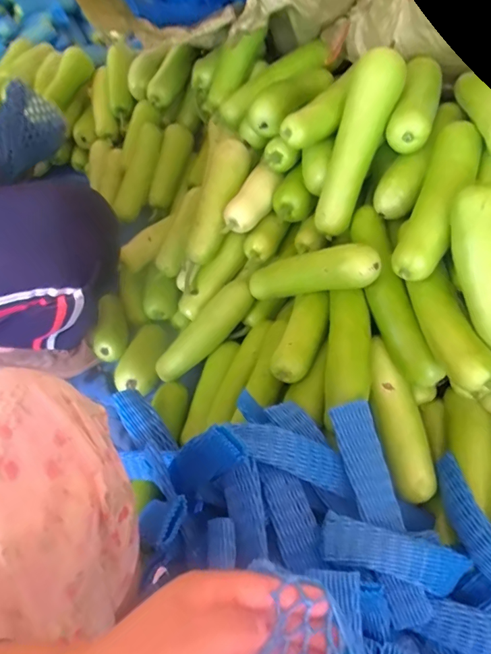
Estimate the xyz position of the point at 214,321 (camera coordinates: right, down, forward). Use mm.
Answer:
(-53, -9, 737)

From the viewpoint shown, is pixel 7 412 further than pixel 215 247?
No

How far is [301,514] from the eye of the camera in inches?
19.45

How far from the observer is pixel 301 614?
0.861 feet

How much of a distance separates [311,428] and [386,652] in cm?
23.9

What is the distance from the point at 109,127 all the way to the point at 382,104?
2.428 feet

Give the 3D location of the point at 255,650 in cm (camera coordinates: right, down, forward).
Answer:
(0.6, 18.9, 25.5)

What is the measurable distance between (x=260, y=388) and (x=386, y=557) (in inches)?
10.39

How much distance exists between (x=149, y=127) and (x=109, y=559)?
2.870 ft

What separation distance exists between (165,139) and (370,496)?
84.3 cm

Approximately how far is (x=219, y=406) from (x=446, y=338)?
0.351 m

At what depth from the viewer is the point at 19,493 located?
32.7cm

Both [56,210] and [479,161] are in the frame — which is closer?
[479,161]

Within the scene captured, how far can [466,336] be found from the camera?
497mm

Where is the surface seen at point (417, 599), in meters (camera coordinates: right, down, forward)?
(0.185, 0.294, 0.471)

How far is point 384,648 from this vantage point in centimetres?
44.6

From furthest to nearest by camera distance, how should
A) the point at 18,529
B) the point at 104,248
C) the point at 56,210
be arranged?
the point at 104,248 > the point at 56,210 > the point at 18,529

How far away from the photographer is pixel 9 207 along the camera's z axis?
52.4cm

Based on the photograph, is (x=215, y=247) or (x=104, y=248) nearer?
(x=104, y=248)

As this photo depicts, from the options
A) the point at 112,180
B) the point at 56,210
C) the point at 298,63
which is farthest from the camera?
the point at 112,180

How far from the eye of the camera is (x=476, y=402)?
580 millimetres

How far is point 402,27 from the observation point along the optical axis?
0.666 m

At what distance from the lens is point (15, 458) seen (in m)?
0.335
